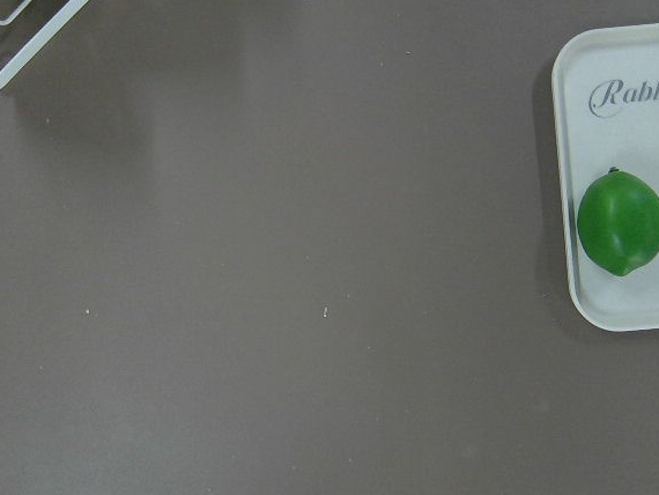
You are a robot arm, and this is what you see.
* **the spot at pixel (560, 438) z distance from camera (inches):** 16.0
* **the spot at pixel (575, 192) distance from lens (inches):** 15.7
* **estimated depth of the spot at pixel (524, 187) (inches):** 15.9
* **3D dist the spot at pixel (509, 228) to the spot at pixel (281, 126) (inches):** 7.4
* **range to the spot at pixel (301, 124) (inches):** 16.1
